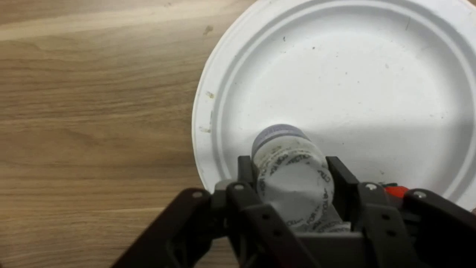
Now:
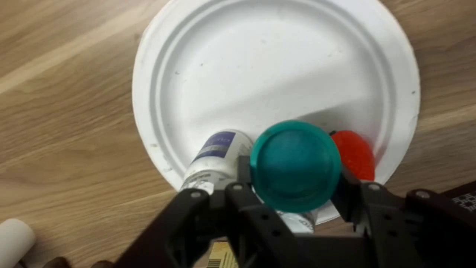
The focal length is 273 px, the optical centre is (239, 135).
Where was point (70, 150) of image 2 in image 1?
[68, 131]
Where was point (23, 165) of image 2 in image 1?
out of view
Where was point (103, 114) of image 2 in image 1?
[132, 100]
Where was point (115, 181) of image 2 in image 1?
[112, 182]
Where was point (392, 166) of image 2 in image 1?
hidden
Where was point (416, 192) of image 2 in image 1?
on the gripper
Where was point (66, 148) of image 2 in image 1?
[64, 127]
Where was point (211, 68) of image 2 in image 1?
[279, 87]
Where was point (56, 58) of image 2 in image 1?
[100, 22]
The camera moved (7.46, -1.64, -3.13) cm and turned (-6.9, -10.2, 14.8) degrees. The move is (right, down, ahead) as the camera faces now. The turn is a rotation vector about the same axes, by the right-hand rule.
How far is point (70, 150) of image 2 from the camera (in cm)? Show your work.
Same point in image 1: (68, 131)
Lens distortion: small
With the camera's turn undone = (68, 131) rotated by (6.9, 10.2, -14.8) degrees = (129, 134)
Shift in x = 129 - 70 = 59 px
Pixels from centre = 129 - 239 = -110 px
Depth = (focal length * move right - pixels from centre * move ahead) / shift = (273 * 7.46 - (-110) * (-3.13)) / 59 = (2036.58 - 344.3) / 59 = 1692.28 / 59 = 28.7 cm
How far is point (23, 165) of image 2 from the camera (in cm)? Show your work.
Same point in image 1: out of view, so can't triangulate
Depth: about 30.2 cm
